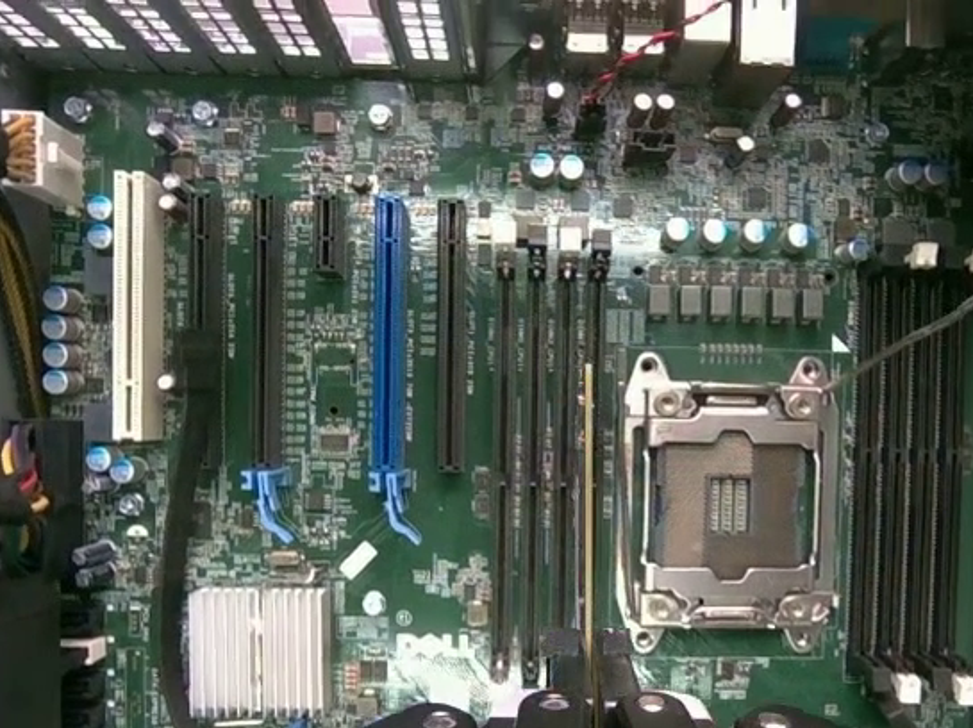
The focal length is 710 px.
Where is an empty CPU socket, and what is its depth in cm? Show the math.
Position in the image: (727, 500)
Edges: (726, 629), (732, 384)
Apparent size = √((732 − 726)² + (629 − 384)²) = 245 px
Actual size ≈ 8.4 cm
Depth = focal length × actual size ÷ apparent size = 710 × 8.4 ÷ 245 = 24.3 cm
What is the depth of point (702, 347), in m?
0.243
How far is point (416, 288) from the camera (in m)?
0.240
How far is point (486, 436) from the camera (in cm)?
24.2
